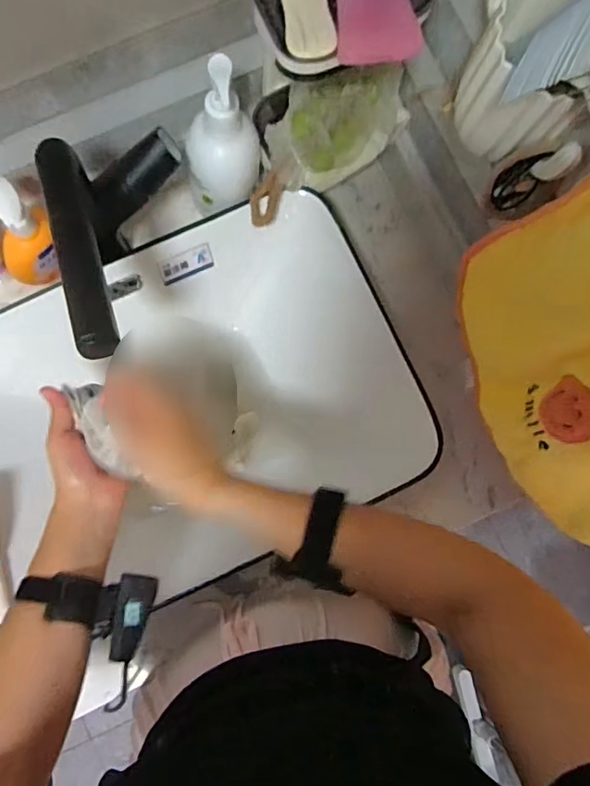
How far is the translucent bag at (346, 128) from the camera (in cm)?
50.5
